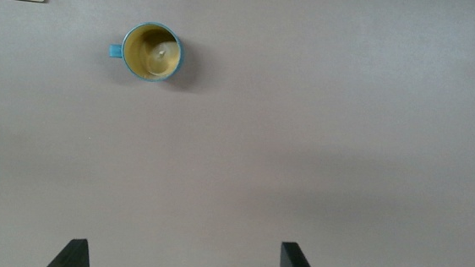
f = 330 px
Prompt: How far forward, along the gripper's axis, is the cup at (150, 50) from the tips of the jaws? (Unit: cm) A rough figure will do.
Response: 40cm

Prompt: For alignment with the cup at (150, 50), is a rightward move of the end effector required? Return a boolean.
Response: false

